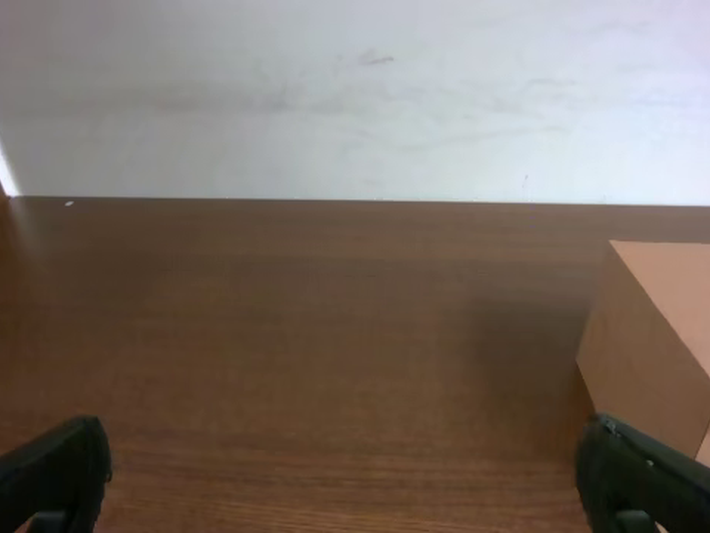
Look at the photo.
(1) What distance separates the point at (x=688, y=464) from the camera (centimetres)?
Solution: Roughly 7.2 centimetres.
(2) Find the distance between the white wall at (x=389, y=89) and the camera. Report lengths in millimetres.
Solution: Roughly 555 millimetres.
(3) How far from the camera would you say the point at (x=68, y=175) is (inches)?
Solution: Roughly 25.9 inches.
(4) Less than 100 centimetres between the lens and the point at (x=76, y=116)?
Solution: Yes.
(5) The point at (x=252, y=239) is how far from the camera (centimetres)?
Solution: Roughly 53.4 centimetres.
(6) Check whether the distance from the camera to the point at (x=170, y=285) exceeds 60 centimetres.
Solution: No.
